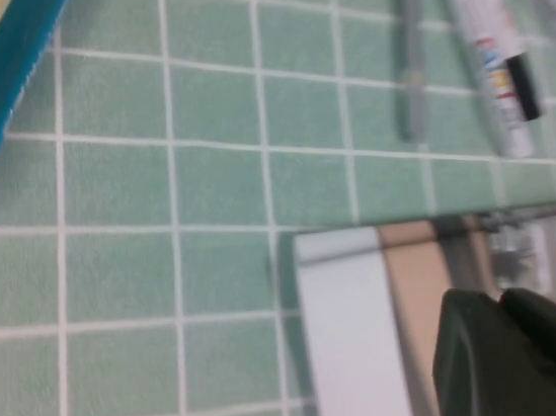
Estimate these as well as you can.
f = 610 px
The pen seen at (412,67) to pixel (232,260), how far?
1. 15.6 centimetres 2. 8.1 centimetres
1
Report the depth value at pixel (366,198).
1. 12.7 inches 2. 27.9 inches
1
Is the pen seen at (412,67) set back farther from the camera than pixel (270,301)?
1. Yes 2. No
1
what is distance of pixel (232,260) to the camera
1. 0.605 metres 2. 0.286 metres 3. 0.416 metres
2
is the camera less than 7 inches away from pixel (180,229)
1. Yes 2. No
2
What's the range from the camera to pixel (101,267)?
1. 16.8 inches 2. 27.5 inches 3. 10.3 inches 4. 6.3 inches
3
